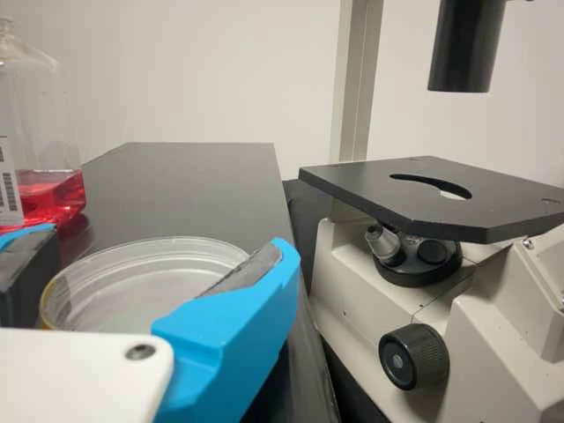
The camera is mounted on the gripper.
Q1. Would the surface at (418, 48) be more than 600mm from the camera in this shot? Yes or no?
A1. Yes.

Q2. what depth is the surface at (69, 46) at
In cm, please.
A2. Roughly 100.7cm.

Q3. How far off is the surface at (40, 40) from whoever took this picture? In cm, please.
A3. Roughly 100.5cm.

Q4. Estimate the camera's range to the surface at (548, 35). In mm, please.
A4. Roughly 895mm.

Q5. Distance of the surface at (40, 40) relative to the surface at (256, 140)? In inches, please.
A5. Roughly 23.9in.

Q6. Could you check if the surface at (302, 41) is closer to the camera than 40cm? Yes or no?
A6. No.

